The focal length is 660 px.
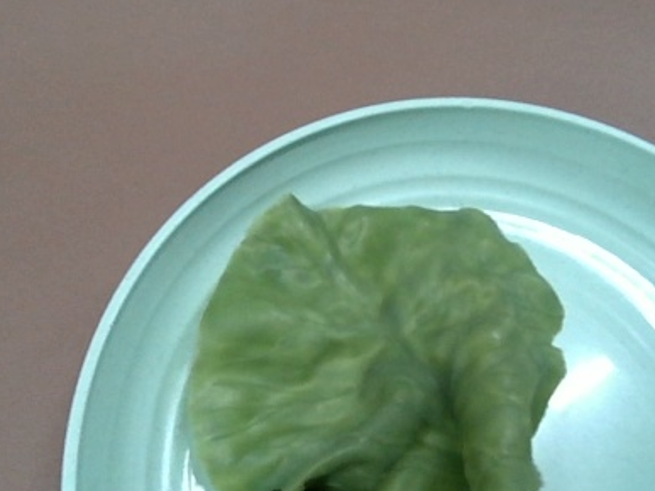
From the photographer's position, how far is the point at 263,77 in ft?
0.77

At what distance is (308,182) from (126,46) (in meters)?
0.10

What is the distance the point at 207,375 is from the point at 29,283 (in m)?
0.07

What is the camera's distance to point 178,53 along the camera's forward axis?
23.8 centimetres

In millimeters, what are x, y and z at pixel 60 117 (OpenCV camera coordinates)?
(-88, -42, 222)

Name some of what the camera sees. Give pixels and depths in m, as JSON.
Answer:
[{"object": "green plate", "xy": [132, 383], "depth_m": 0.159}, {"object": "lettuce", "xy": [369, 366], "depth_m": 0.163}]

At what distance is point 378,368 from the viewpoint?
162 millimetres

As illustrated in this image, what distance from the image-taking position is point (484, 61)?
240 millimetres

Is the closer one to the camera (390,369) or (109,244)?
(390,369)

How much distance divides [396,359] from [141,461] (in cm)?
6.7

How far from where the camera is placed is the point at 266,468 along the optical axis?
15.2 cm

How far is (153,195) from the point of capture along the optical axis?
0.21m

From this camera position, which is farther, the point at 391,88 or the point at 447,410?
the point at 391,88

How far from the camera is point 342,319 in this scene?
169 mm

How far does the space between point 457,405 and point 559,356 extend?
3.2 cm

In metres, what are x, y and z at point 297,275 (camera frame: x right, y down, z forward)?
(-0.008, 0.008, 0.173)

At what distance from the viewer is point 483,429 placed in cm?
14.7

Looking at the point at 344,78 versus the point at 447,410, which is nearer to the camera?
the point at 447,410
